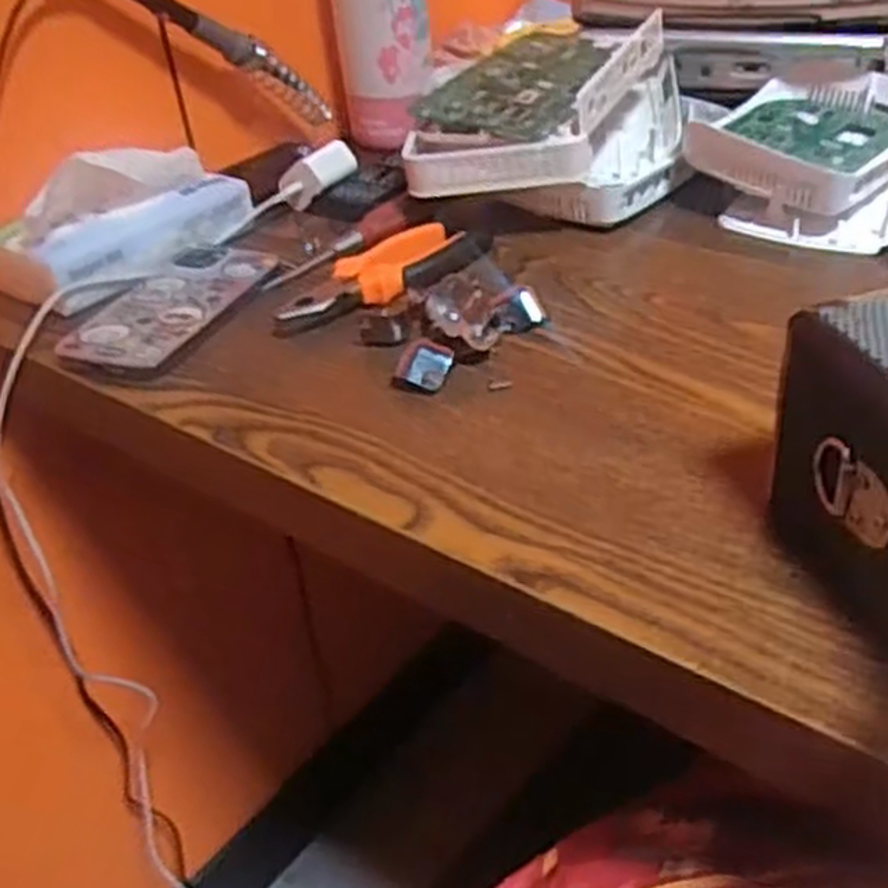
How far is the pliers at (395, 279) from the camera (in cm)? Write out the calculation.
Opposite edges: (275, 327), (487, 234)
True size across the view ≈ 14.1 cm
Size in the image = √((487 - 275)² + (327 - 234)²) = 232 px
Focal length ≈ 980 px
Distance from the camera = focal length · true size / size in the image = 980 · 14.1 / 232 = 59.6 cm
